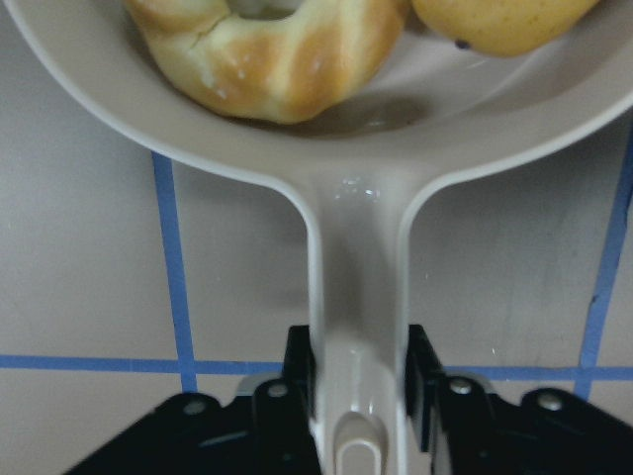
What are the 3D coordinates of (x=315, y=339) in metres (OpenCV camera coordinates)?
(-0.003, 0.033, 0.148)

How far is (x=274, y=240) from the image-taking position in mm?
249

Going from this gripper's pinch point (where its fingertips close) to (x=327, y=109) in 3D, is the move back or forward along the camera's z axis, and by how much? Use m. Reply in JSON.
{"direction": "forward", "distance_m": 0.032}

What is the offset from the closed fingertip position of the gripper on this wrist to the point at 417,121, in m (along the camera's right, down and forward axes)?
(0.025, -0.084, 0.024)

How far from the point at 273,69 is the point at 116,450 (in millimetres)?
127

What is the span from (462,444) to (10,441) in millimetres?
335

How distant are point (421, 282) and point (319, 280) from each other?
120 mm

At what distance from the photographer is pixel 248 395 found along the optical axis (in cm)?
11.0

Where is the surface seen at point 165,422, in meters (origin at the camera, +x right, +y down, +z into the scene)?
(-0.034, 0.039, 0.098)

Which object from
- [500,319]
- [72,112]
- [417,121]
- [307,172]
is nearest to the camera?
[307,172]

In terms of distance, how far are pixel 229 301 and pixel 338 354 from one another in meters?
0.126

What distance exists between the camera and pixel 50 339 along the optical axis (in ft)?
0.903

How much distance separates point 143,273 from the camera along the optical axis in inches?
10.18

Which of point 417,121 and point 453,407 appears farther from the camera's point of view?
point 417,121

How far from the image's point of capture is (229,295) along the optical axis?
0.261 m

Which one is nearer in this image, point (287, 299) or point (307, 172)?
point (307, 172)

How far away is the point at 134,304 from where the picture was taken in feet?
0.870

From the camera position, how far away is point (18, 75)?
0.739 feet

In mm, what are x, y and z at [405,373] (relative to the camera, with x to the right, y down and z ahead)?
(25, 42, 143)

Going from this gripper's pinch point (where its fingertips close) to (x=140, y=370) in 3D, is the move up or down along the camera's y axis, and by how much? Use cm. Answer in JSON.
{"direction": "down", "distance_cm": 4.3}

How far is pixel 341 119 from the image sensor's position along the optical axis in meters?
0.190

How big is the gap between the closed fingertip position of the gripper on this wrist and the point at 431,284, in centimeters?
10.7

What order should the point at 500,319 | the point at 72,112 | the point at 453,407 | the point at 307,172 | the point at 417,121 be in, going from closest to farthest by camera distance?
the point at 453,407, the point at 307,172, the point at 417,121, the point at 72,112, the point at 500,319

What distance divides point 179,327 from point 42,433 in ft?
0.424

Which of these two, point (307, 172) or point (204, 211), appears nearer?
point (307, 172)

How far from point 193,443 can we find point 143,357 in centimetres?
20.1

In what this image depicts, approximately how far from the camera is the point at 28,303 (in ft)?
0.879
